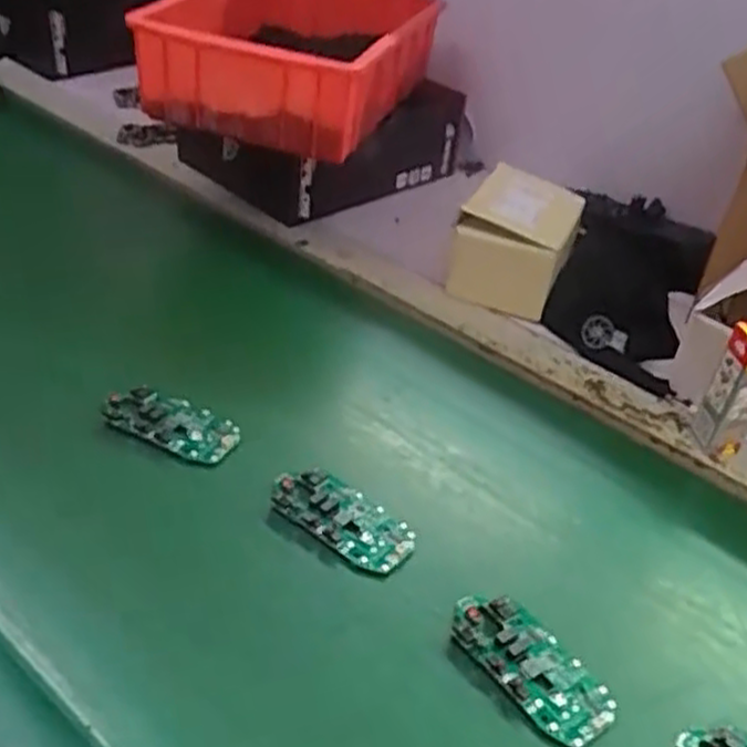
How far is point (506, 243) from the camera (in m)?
0.703
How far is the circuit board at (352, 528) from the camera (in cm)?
52.8
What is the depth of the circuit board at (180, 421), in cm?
58.1
